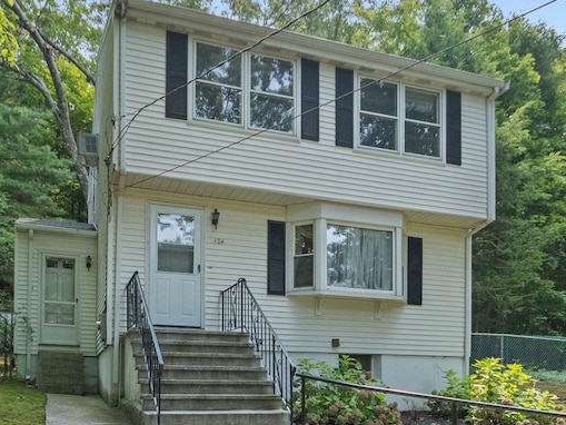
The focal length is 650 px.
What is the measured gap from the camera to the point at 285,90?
10350mm

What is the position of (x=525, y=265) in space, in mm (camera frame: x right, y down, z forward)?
(6804, 1484, 18355)

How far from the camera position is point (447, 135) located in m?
11.4

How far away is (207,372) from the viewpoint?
8.01 m

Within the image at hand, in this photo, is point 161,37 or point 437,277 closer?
point 161,37

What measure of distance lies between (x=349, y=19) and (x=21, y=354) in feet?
66.0

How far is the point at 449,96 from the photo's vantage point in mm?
11501

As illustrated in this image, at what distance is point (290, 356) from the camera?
33.7ft

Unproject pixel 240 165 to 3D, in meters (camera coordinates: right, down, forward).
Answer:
(-0.64, -0.71, 9.70)

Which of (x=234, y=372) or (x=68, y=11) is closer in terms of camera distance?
(x=234, y=372)

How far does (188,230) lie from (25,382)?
13.6ft

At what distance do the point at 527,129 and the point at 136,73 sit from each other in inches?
603

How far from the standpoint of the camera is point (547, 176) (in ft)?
64.7

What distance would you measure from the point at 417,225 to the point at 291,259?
2.50 m

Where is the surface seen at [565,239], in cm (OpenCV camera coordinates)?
(931, 90, 2159)

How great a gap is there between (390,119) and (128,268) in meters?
5.03

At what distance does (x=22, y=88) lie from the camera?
2327 cm

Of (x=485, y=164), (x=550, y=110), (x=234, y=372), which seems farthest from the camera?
(x=550, y=110)

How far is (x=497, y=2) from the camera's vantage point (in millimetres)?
25721

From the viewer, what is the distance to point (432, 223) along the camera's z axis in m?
11.5

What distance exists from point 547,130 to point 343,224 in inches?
592

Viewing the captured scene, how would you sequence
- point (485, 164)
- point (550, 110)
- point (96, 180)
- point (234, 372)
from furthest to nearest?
point (550, 110) → point (96, 180) → point (485, 164) → point (234, 372)

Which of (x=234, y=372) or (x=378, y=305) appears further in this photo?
(x=378, y=305)
